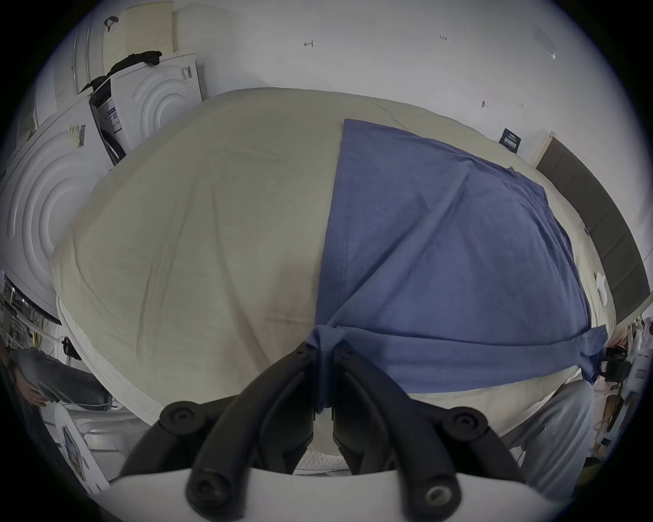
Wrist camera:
which is deeper pixel (425, 164) or pixel (200, 126)

Pixel (200, 126)

Does pixel (402, 288) appear deeper in the image than pixel (258, 124)?

No

Could you figure out which of pixel (481, 200) and pixel (430, 125) is farther away?

Pixel (430, 125)

How far off is pixel (296, 191) from whoever took this picture?

0.217 m

What is the Euclidean distance between pixel (481, 200) and pixel (425, 164)?

0.115 m

